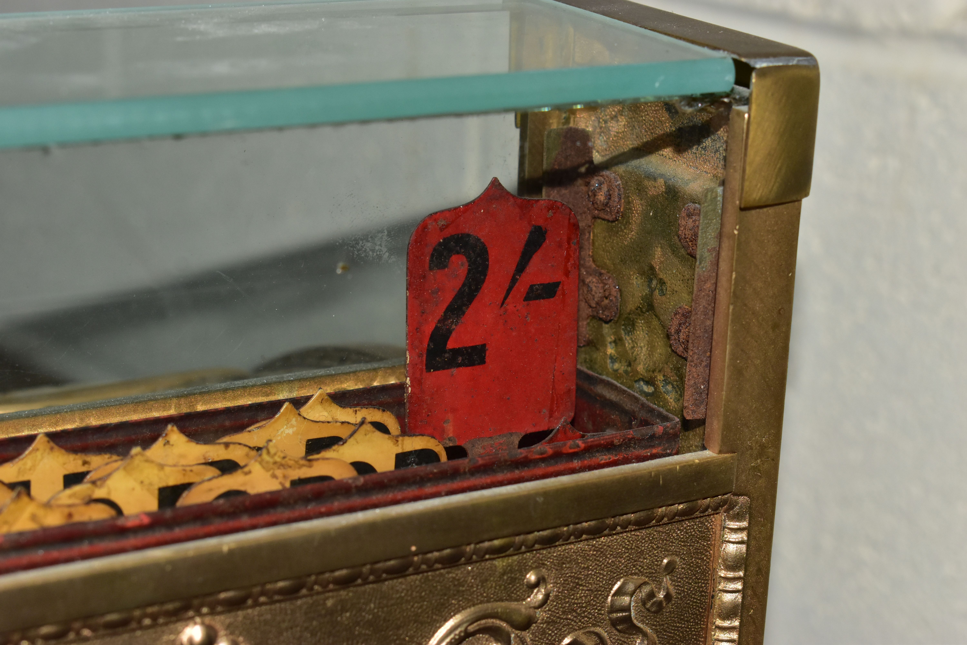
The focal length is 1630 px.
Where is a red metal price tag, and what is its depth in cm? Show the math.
Location: (491, 318)
Edge pixels: (474, 438), (509, 192)
Span in pixels = √((509 - 474)² + (438 - 192)²) = 248 px
Real span ≈ 4.8 cm
Depth = focal length · real span / span in pixels = 1630 · 4.8 / 248 = 31.5 cm
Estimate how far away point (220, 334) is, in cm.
33.8
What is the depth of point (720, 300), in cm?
29.3
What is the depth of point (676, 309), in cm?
31.4
